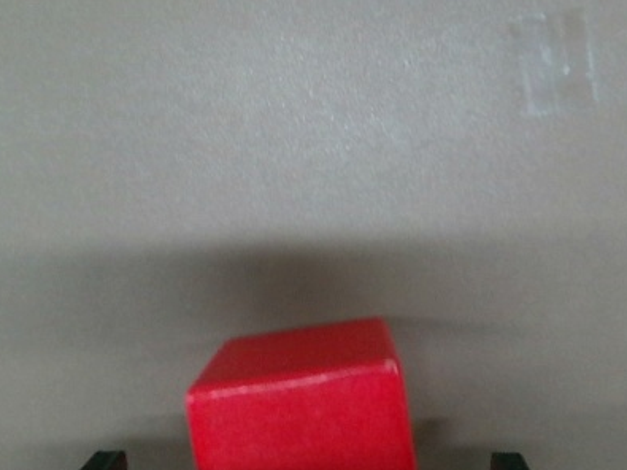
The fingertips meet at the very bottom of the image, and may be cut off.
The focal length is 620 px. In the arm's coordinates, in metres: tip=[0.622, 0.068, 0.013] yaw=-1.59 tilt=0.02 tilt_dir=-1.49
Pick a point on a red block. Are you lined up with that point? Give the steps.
Red block: at (300, 426)
Spot straight below the gripper: (310, 466)
Gap right in the picture ~ 0.000 m
Gap up in the picture ~ 0.020 m
Picture right, in the arm's axes = (cos(yaw), sin(yaw)) = (cos(-1.59), sin(-1.59)) = (-0.019, -1.000)
Picture up, in the arm's axes = (-sin(yaw), cos(yaw)) = (1.000, -0.019)
Move = gap right * picture right + gap up * picture up = 0.000 * (-0.019, -1.000) + 0.020 * (1.000, -0.019) = (0.020, 0.000) m
Target = tip + move = (0.622, 0.068) + (0.020, 0.000) = (0.642, 0.068) m
Length of the move = sqrt(0.020**2 + 0.000**2) = 0.02000 m
Lined up (within 0.02 m)? 0.02000 >= 0.02, so no
